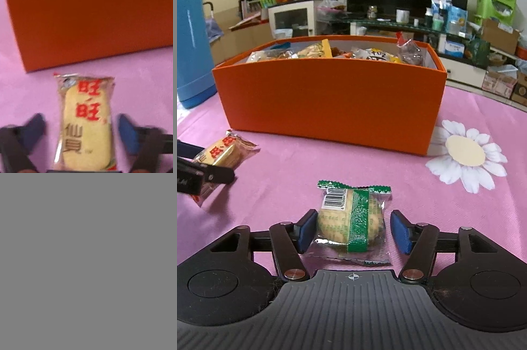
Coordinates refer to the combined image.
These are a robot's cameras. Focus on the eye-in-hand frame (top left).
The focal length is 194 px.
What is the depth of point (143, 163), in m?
0.067
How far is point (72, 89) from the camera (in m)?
0.158
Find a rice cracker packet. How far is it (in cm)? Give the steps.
Pixel: (86, 124)
Opposite edges: (60, 122), (111, 122)
Size in the image = 111 - 60 = 51 px
True size ≈ 3.8 cm
Depth = focal length · true size / size in the image = 194 · 3.8 / 51 = 14.5 cm
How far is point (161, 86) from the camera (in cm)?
19.6
